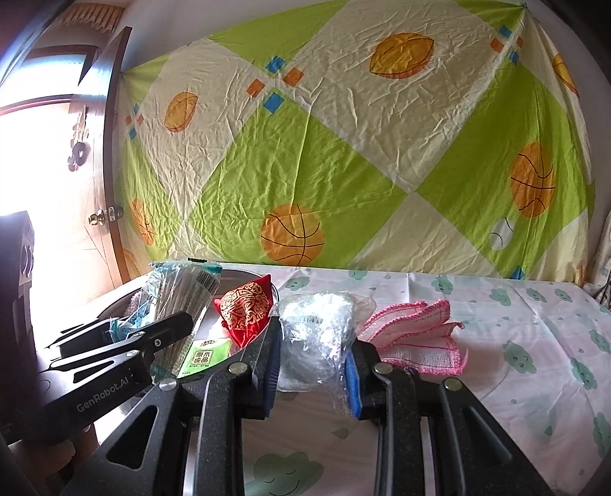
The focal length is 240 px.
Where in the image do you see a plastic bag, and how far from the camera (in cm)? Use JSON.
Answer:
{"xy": [317, 328], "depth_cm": 10.2}

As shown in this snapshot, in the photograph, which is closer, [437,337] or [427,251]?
[437,337]

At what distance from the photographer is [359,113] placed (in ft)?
1.182

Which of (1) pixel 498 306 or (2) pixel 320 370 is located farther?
(1) pixel 498 306

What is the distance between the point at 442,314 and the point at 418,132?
32.9 cm

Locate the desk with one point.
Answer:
[516,343]

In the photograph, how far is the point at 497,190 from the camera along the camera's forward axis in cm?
33.3

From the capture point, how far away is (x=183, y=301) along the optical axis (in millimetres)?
158

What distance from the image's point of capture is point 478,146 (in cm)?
31.4

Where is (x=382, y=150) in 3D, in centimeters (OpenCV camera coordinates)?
(13.3, -20.3, 37.6)

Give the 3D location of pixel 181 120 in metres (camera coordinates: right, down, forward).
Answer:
(-0.338, -0.381, 0.475)

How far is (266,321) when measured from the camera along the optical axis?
10.03 inches

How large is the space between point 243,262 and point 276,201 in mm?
189

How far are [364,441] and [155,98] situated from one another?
0.901 meters

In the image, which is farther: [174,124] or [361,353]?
[174,124]

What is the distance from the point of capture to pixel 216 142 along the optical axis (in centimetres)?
46.8

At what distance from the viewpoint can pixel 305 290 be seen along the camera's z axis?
0.433m

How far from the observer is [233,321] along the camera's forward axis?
24.5 centimetres

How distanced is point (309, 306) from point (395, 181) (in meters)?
0.363
